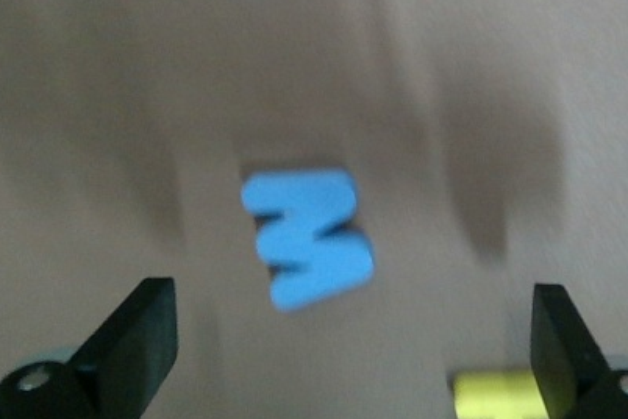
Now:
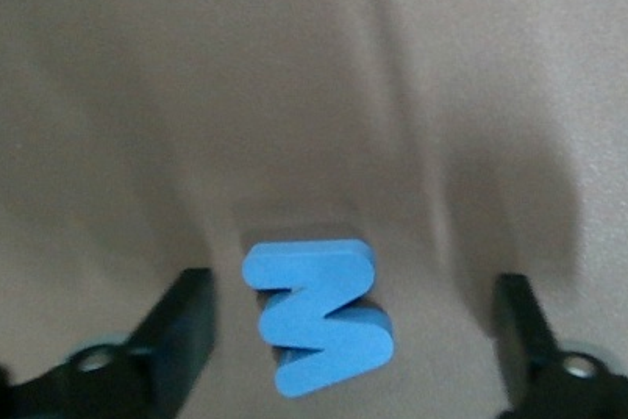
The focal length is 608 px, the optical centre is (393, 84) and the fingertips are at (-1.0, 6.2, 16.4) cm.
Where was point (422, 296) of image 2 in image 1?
[400, 221]
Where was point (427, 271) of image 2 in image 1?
[406, 200]
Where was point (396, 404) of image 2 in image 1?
[376, 317]
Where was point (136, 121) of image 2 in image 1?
[142, 64]
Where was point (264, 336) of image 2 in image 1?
[260, 257]
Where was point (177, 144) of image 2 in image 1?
[180, 85]
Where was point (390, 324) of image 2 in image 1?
[371, 246]
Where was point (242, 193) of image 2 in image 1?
[240, 128]
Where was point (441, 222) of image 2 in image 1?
[422, 158]
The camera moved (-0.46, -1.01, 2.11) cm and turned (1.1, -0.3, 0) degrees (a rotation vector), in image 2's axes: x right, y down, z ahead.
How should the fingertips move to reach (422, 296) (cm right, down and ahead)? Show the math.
Match in image 1: (400, 221)
Lens distortion: small
With the camera's turn undone = (400, 221) rotated by (-1.1, 0.3, 0) degrees = (403, 233)
Disparity in y = 233 - 296 = -63 px
Pixels from centre = 233 - 84 = 149 px
Depth = (focal length * move down - pixels from centre * move ahead) / disparity = (608 * (-1.01) - 149 * 2.11) / (-63) = (-614.08 - 314.39) / (-63) = -928.47 / (-63) = 14.7 cm
Right of the camera = (x - centre x) * depth / focal length = (422 - 393) * 14.7 / 608 = 0.7 cm
Down from the camera = (y - centre y) * depth / focal length = (296 - 84) * 14.7 / 608 = 5.1 cm
Offset = (right, down, depth) - fingertips = (0.7, 5.1, 14.7) - (-1.0, 6.2, 16.4) = (1.7, -1.1, -1.7) cm
Between the fingers? maybe
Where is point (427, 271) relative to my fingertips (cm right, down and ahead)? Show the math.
Match in image 1: (406, 200)
Lens distortion: small
With the camera's turn undone = (406, 200) rotated by (-1.1, 0.3, 0) degrees = (409, 212)
Disparity in y = 212 - 271 = -59 px
Pixels from centre = 212 - 84 = 128 px
Depth = (focal length * move down - pixels from centre * move ahead) / disparity = (608 * (-1.01) - 128 * 2.11) / (-59) = (-614.08 - 270.08) / (-59) = -884.16 / (-59) = 15.0 cm
Right of the camera = (x - centre x) * depth / focal length = (427 - 393) * 15.0 / 608 = 0.8 cm
Down from the camera = (y - centre y) * depth / focal length = (271 - 84) * 15.0 / 608 = 4.6 cm
Offset = (right, down, depth) - fingertips = (0.8, 4.6, 15.0) - (-1.0, 6.2, 16.4) = (1.8, -1.6, -1.4) cm
Between the fingers? maybe
